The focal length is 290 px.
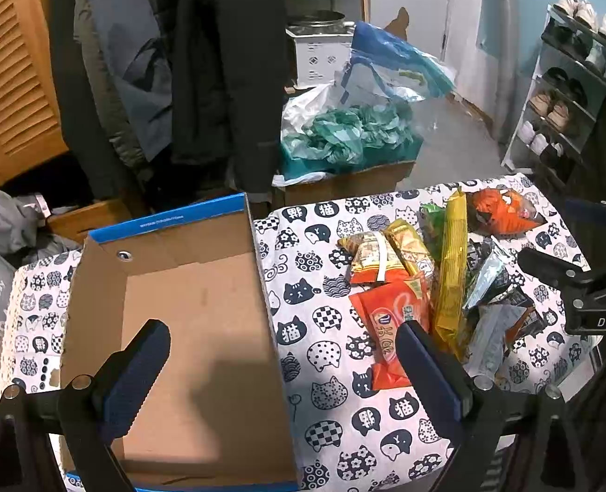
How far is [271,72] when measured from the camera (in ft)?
1.441

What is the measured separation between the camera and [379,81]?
0.488 m

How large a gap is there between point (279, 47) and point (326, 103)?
0.807 feet

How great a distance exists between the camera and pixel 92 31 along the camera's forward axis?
0.994 feet

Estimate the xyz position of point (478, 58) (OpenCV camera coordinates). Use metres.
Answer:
(1.107, -1.133, 1.225)

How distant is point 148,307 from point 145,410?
5.86 inches

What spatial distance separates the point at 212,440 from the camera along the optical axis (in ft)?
0.838

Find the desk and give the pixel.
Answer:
(315,253)

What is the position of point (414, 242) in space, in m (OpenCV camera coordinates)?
(0.151, -0.004, 0.366)

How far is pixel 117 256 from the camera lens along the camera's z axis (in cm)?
34.8

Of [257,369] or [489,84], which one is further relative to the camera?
[489,84]

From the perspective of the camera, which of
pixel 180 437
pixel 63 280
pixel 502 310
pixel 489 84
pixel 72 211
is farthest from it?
pixel 489 84

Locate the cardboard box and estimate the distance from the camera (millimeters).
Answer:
[171,225], 327 millimeters

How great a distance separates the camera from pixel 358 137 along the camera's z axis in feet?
1.754

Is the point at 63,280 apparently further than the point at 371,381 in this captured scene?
Yes

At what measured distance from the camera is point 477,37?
1142 millimetres

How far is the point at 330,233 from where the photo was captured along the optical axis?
427 millimetres

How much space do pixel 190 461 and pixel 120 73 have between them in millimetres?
642

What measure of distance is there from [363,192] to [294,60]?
0.408 metres
